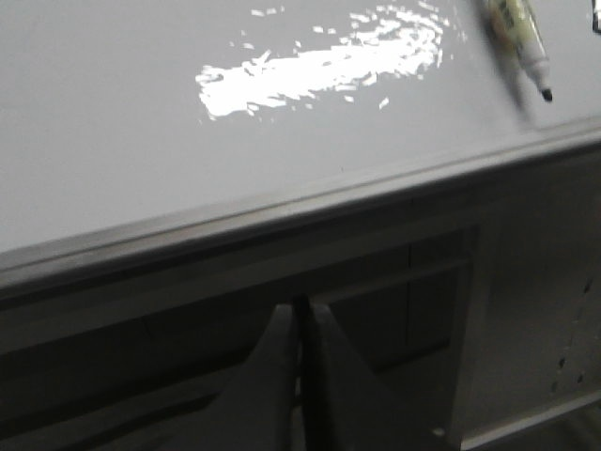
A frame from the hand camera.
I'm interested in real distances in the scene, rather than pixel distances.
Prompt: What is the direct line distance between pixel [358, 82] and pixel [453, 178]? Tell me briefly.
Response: The distance is about 80 millimeters.

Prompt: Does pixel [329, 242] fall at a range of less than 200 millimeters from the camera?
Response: no

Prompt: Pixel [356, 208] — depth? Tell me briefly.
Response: The camera is 261 millimeters from pixel [356, 208].

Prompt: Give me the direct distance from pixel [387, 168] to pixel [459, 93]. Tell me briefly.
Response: I get 69 millimeters.

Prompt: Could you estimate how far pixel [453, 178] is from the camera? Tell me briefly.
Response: Approximately 270 millimeters.

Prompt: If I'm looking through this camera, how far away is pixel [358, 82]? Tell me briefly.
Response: I'd estimate 276 millimeters.

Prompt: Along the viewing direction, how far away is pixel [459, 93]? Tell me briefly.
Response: The depth is 283 millimeters.

